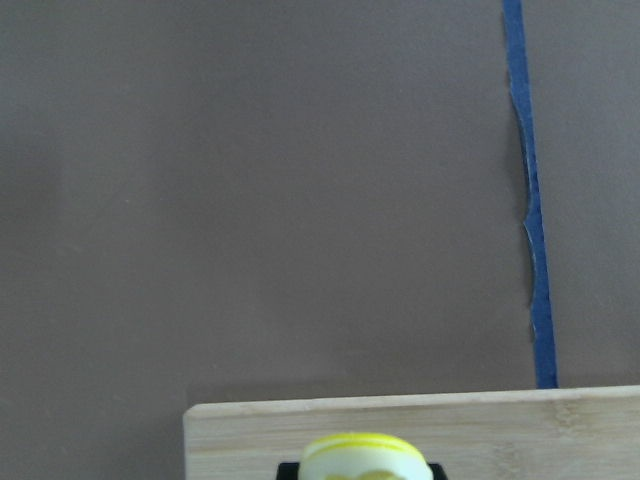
From the lens, the spot at pixel (163, 72) is about 274 mm away.
Of the spot at pixel (331, 439) and the spot at pixel (242, 395), the lower depth value goes to the spot at pixel (331, 439).
Seen from the camera, the spot at pixel (127, 326) lies at a depth of 263 mm.
The distance between the camera and the spot at pixel (52, 111) comes out to 281 mm.
Relative to the camera, the spot at pixel (519, 173) sits at a depth of 241 mm.
The distance of the spot at pixel (127, 326) from the spot at pixel (577, 174) is about 257 mm.
Measured from the camera, the spot at pixel (577, 174) is 237 mm away.
distance from the spot at pixel (163, 72) to the spot at pixel (242, 395) is roughly 192 mm
